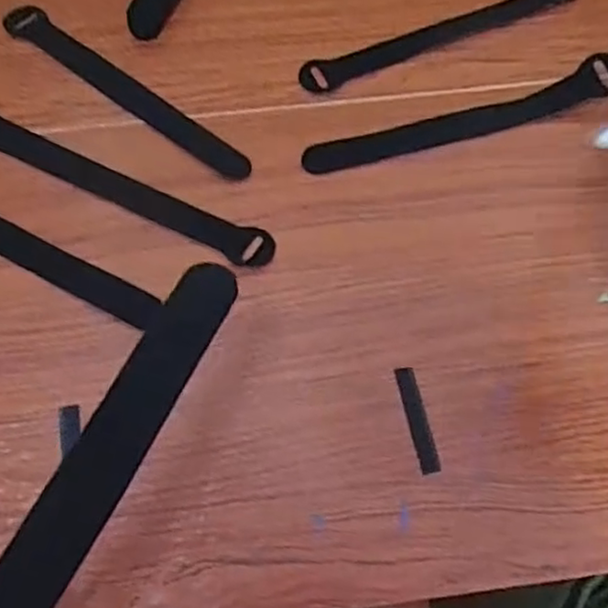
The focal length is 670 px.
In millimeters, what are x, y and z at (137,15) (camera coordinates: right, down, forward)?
(-105, -182, 436)

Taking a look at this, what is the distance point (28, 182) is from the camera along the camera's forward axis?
0.39 meters

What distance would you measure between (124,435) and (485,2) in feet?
1.32

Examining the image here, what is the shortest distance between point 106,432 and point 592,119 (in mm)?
342

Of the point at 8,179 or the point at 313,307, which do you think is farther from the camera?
the point at 8,179

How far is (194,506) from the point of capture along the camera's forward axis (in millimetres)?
310

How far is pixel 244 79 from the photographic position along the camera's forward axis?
0.43 meters

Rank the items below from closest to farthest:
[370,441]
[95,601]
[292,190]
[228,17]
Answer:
[95,601] < [370,441] < [292,190] < [228,17]

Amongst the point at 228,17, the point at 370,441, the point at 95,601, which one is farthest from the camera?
the point at 228,17

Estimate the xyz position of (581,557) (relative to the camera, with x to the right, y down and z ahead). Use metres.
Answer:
(0.128, 0.117, 0.305)

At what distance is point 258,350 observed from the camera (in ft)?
1.13

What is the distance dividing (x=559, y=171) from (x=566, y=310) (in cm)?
9.1

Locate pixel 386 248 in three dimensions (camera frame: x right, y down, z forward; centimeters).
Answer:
(4.7, -3.1, 37.9)

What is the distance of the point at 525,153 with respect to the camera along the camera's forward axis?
0.41 metres

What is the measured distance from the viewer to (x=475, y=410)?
33.4cm

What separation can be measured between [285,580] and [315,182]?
8.74 inches

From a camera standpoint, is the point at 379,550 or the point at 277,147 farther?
the point at 277,147

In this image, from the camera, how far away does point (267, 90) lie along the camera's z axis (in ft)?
1.41

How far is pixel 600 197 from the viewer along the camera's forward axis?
1.271 feet

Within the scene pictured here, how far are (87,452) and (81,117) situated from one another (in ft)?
0.92

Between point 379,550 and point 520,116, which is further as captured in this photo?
point 520,116

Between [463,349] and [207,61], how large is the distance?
0.24 m

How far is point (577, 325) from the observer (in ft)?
1.17
